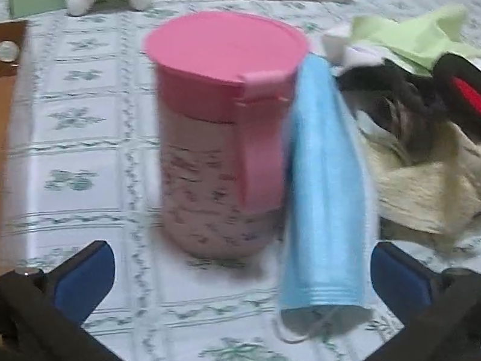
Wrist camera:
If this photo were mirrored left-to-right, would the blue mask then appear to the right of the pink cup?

no

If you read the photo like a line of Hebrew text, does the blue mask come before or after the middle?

before

